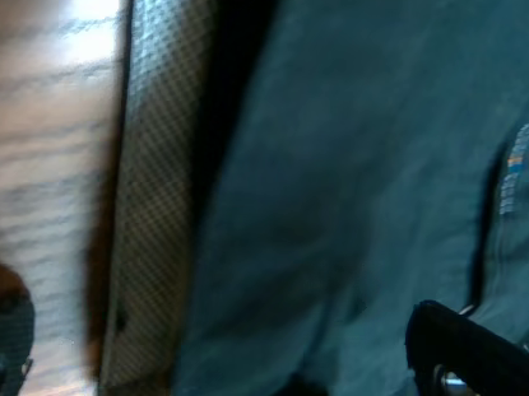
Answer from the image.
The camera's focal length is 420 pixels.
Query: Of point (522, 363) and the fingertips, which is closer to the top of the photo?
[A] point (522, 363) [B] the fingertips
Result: [B]
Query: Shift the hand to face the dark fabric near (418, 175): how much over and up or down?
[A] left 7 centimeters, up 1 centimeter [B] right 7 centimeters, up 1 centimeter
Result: [B]
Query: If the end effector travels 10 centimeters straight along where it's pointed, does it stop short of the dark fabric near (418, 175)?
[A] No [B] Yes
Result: [A]
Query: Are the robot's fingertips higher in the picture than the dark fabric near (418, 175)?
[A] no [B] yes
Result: [A]
